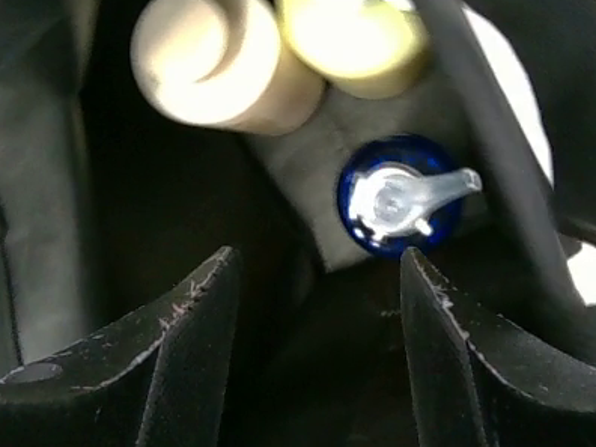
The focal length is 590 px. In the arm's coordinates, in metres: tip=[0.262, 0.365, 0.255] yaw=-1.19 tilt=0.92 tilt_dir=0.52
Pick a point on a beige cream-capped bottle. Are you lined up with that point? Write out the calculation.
Beige cream-capped bottle: at (212, 51)
Spot straight below the gripper: (387, 218)
Gap right in the picture ≈ -0.062 m
Gap up in the picture ≈ 0.076 m
Picture right, in the arm's axes = (cos(yaw), sin(yaw)) = (cos(-1.19), sin(-1.19)) = (0.372, -0.928)
Picture up, in the arm's axes = (-sin(yaw), cos(yaw)) = (0.928, 0.372)
Move = gap right · picture right + gap up · picture up = -0.062 · (0.372, -0.928) + 0.076 · (0.928, 0.372) = (0.047, 0.086) m
New position = tip + move = (0.262, 0.365) + (0.047, 0.086) = (0.309, 0.451) m
Distance to move = √(0.047² + 0.086²) = 0.098 m
Lined up (within 0.02 m)? 0.098 ≥ 0.02, so no
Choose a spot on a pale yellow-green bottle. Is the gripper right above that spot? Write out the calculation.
Pale yellow-green bottle: at (346, 6)
Spot straight below the gripper: (387, 218)
Gap right in the picture ≈ -0.008 m
Gap up in the picture ≈ 0.097 m
Picture right, in the arm's axes = (cos(yaw), sin(yaw)) = (cos(-1.19), sin(-1.19)) = (0.372, -0.928)
Picture up, in the arm's axes = (-sin(yaw), cos(yaw)) = (0.928, 0.372)
Move = gap right · picture right + gap up · picture up = -0.008 · (0.372, -0.928) + 0.097 · (0.928, 0.372) = (0.087, 0.044) m
New position = tip + move = (0.262, 0.365) + (0.087, 0.044) = (0.349, 0.409) m
Distance to move = √(0.087² + 0.044²) = 0.097 m
Lined up (within 0.02 m)? 0.097 ≥ 0.02, so no
